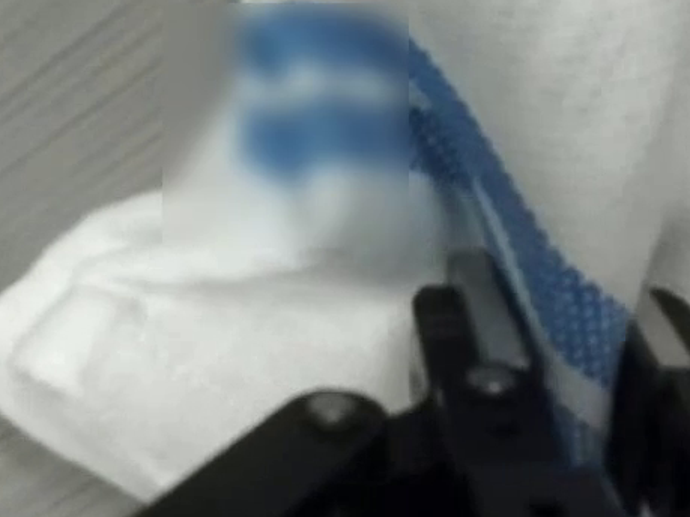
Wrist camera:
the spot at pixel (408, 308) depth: 6.8 in
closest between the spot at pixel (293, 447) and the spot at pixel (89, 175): the spot at pixel (293, 447)
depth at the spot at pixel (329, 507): 4.3 in
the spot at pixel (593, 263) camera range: 6.2 in
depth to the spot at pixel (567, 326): 5.9 in
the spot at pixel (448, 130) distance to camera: 6.1 in
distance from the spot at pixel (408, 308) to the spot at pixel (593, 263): 1.2 in
